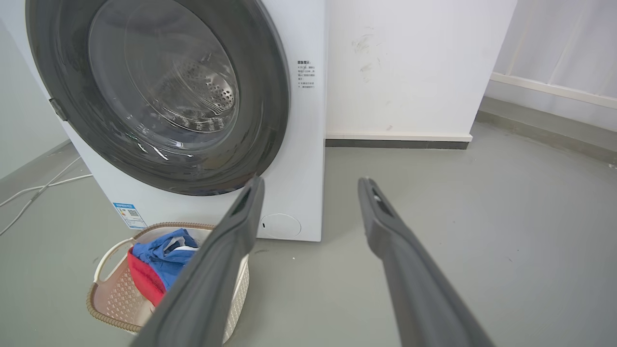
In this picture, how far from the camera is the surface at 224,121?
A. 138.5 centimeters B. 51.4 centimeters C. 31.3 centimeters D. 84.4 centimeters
B
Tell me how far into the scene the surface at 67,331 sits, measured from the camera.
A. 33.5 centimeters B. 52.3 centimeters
B
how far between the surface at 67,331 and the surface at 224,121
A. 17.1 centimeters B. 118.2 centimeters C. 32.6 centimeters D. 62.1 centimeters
D
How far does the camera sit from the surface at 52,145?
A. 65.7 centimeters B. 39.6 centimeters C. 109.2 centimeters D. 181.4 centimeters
C
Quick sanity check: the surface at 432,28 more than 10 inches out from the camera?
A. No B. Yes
B
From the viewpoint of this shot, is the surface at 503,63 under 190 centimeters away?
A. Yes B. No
A
